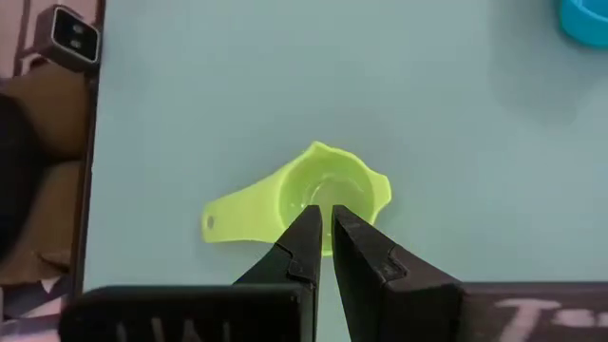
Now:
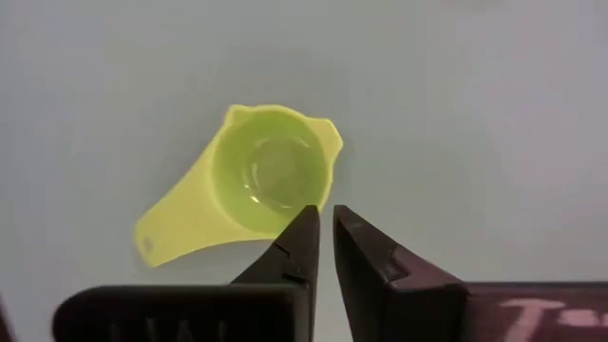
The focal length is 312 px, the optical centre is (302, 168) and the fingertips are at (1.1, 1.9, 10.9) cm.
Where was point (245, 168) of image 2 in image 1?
[307, 191]
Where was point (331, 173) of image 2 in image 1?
[375, 216]
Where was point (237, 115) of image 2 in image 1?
[317, 150]
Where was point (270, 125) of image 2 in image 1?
[338, 166]
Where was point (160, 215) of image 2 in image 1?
[228, 203]
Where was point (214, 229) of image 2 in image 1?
[266, 229]
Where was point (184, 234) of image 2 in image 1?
[241, 225]
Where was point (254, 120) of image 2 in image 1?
[328, 157]
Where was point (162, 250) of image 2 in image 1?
[220, 231]
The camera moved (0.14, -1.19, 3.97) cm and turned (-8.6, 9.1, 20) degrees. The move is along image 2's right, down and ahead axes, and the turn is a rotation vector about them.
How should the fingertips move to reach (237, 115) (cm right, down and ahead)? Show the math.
In image 1: (317, 150)
Lens distortion: small
Without the rotation = (317, 150) rotated by (8.6, -9.1, -20) degrees = (252, 107)
Parallax in x = 252 − 237 = 15 px
Pixels from centre = 252 − 302 = -50 px
Depth = (focal length × move right − pixels from centre × move ahead) ÷ parallax = (312 × 0.14 − (-50) × 3.97) ÷ 15 = (43.68 − (-198.5)) ÷ 15 = 242.18 ÷ 15 = 16.1 cm
Right of the camera = (x − centre x) × depth ÷ focal length = (237 − 302) × 16.1 ÷ 312 = -3.4 cm
Down from the camera = (y − centre y) × depth ÷ focal length = (115 − 168) × 16.1 ÷ 312 = -2.7 cm
Offset = (right, down, depth) − fingertips = (-3.4, -2.7, 16.1) − (1.1, 1.9, 10.9) = (-4.5, -4.6, 5.2) cm
Would the fingertips close on that exact spot? no
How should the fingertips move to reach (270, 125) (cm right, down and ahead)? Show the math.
In image 1: (338, 166)
Lens distortion: small
Without the rotation = (338, 166) rotated by (8.6, -9.1, -20) degrees = (278, 116)
Parallax in y = 116 − 125 = -9 px, too small to triangulate
Depth by eye ≈ 17.5 cm
Right of the camera = (x − centre x) × depth ÷ focal length = (270 − 302) × 17.5 ÷ 312 = -1.8 cm
Down from the camera = (y − centre y) × depth ÷ focal length = (125 − 168) × 17.5 ÷ 312 = -2.4 cm
Offset = (right, down, depth) − fingertips = (-1.8, -2.4, 17.5) − (1.1, 1.9, 10.9) = (-2.9, -4.3, 6.6) cm
Would the fingertips close on that exact spot? no
